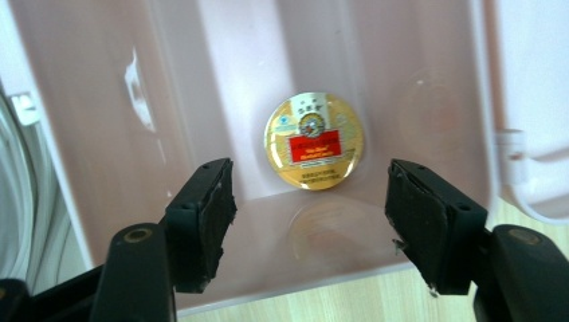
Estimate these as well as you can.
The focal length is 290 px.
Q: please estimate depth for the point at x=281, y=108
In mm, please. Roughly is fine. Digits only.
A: 202
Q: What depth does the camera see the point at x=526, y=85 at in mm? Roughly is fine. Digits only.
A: 231
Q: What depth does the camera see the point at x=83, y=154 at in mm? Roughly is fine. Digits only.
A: 116
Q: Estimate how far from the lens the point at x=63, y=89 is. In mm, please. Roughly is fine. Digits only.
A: 112
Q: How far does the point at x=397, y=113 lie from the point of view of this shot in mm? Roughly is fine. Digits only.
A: 199
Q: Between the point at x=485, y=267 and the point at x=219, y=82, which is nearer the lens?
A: point at x=485, y=267
